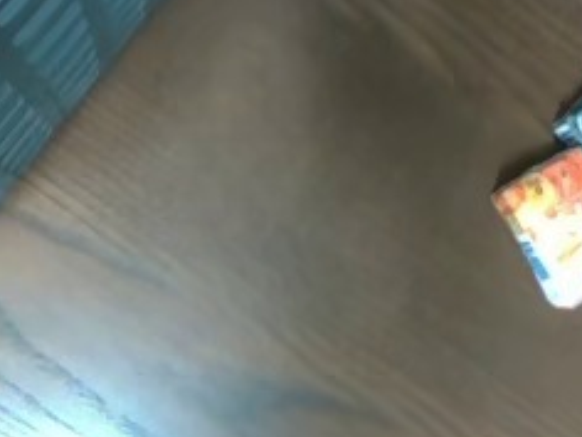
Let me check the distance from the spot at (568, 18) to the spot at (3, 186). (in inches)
They're about 12.9 inches apart.
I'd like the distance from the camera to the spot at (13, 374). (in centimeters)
Maybe 42.0 centimeters.
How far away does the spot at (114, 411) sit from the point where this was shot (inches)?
The spot at (114, 411) sits about 16.7 inches away.
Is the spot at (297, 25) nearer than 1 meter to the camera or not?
Yep.
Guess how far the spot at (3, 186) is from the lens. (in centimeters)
Looks like 40.4 centimeters.
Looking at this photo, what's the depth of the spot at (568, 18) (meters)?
Maybe 0.463 meters.
